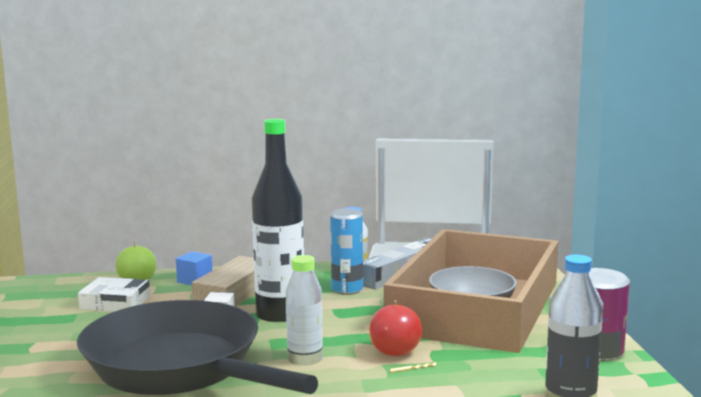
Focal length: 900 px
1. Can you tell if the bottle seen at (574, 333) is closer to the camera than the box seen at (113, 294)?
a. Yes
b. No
a. Yes
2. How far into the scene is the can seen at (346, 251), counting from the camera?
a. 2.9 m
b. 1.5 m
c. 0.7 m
b. 1.5 m
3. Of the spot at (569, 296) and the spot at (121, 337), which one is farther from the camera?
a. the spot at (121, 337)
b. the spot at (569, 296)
a. the spot at (121, 337)
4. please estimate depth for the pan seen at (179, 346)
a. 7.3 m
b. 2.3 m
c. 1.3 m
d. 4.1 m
c. 1.3 m
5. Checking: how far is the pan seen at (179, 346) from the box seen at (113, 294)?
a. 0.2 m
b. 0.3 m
a. 0.2 m
